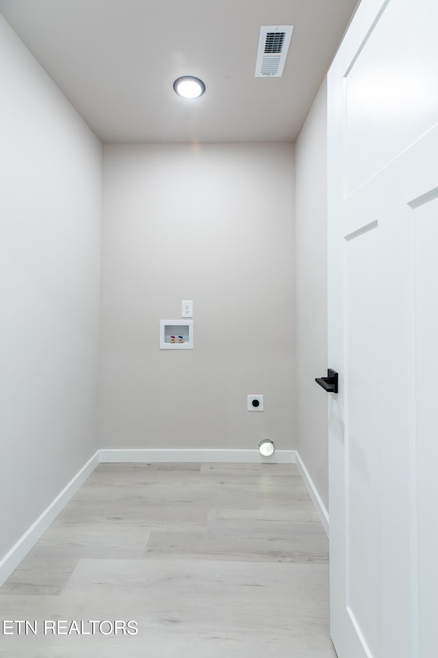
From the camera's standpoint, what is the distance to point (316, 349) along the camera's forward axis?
2217mm

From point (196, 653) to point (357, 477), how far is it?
2.72ft

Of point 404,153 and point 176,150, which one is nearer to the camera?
point 404,153

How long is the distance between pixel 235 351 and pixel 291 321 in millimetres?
480

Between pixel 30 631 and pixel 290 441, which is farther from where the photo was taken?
pixel 290 441

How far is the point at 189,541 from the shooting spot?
72.8 inches

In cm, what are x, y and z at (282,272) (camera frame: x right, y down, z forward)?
(49, -43, 282)

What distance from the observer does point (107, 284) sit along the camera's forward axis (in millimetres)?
2844

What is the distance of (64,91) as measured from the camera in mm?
2158

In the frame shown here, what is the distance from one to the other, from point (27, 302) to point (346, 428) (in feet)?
5.02

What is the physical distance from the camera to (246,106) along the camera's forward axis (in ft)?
7.53

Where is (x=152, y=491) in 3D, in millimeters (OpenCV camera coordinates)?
(-431, 1044, 2387)

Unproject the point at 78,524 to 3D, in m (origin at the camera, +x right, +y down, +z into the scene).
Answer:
(-0.76, 1.06, 2.01)

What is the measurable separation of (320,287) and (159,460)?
177 centimetres

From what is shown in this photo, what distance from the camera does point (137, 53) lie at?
183 cm

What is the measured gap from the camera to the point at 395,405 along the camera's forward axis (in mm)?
843

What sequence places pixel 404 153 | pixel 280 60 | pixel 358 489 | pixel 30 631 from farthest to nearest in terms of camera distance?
pixel 280 60 → pixel 30 631 → pixel 358 489 → pixel 404 153

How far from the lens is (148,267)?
2.83 meters

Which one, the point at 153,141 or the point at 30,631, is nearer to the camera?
the point at 30,631

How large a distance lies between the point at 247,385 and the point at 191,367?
0.45 meters

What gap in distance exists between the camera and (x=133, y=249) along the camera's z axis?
9.30 feet

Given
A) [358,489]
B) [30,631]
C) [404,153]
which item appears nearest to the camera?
[404,153]

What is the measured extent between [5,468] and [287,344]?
196 cm
